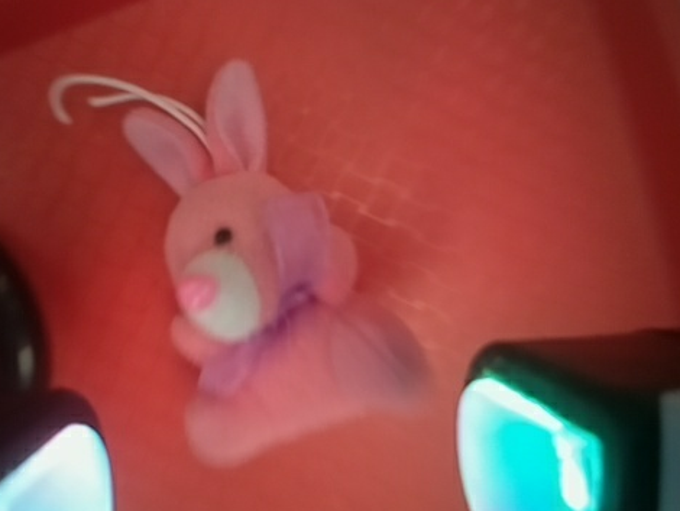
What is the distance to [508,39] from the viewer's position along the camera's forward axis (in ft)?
0.42

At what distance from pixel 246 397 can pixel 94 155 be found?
7.1 cm

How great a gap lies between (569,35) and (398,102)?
0.172 ft

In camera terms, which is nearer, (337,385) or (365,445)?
(337,385)

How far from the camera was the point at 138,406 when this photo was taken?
12.1 cm

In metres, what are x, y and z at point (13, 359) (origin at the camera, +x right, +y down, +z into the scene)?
(-0.077, 0.025, 0.104)

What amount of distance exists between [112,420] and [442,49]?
13.1 centimetres

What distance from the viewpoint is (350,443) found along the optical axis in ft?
0.43

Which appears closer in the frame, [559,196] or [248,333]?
[248,333]

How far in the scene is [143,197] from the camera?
0.12 meters

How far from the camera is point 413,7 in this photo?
4.90 inches

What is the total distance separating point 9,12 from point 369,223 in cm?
10.4

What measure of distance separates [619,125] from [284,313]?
110mm

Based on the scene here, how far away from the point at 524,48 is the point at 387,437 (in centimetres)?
11.2

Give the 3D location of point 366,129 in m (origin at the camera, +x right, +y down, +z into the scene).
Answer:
(0.007, -0.033, 0.125)

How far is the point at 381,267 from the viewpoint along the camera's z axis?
0.13 m

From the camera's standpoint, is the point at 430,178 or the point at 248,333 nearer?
the point at 248,333

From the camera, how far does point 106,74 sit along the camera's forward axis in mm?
113

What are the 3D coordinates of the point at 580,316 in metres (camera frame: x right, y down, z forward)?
(0.068, 0.017, 0.139)

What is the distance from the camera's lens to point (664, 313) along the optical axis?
0.470 feet

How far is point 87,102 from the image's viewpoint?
112 millimetres
